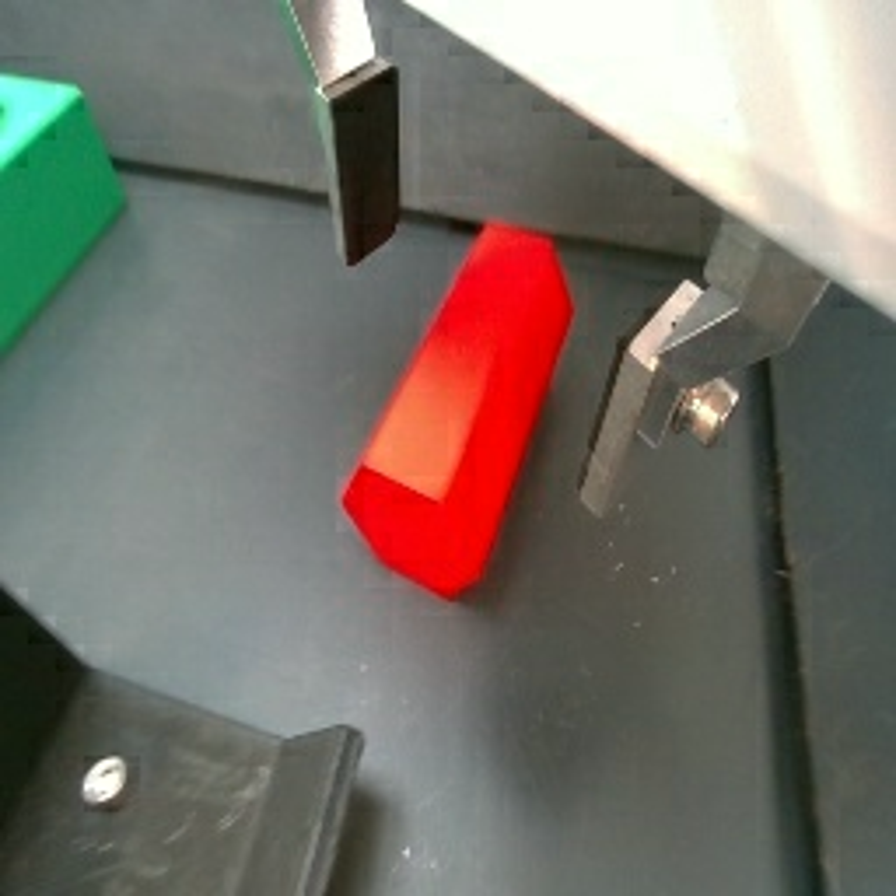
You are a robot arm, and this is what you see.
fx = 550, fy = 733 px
toward the green board located at x=61, y=190, the camera-relative depth direction for the red bar: farther
For the green board located at x=61, y=190 to get to the red bar, it must be dragged across the image to the right.
Vertical direction in the photo, the green board located at x=61, y=190 to the red bar: down.
